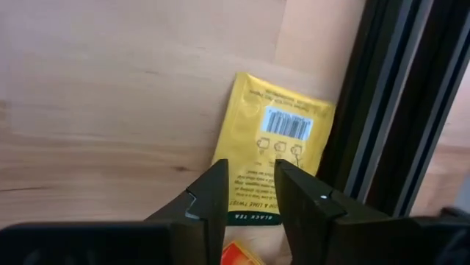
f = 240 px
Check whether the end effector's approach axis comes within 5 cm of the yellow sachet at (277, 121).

Yep

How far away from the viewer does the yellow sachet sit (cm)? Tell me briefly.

12.3 cm or so.

